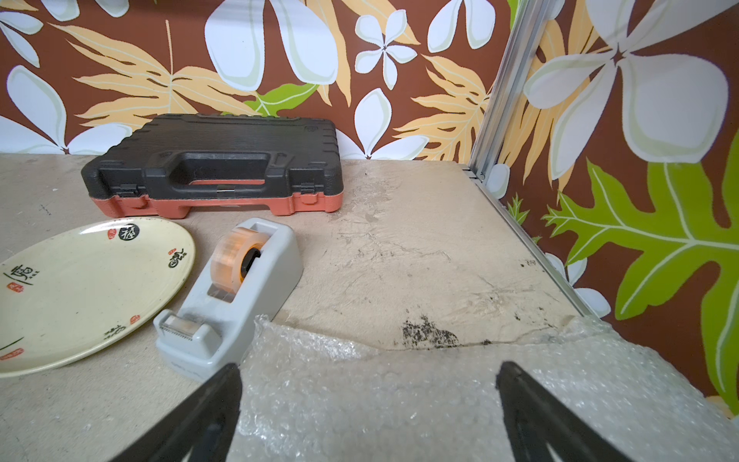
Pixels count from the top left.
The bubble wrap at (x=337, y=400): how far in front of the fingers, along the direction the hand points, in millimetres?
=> 47 mm.
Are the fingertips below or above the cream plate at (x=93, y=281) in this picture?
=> Below.
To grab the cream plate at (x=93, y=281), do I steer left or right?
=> Left.
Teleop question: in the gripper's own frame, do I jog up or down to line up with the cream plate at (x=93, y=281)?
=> Down.
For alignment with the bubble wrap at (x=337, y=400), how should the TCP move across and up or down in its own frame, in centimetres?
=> Left 2.1 cm, down 8.8 cm.
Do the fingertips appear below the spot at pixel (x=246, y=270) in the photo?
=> Yes.
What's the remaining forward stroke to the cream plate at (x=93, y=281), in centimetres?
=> 12.3 cm.
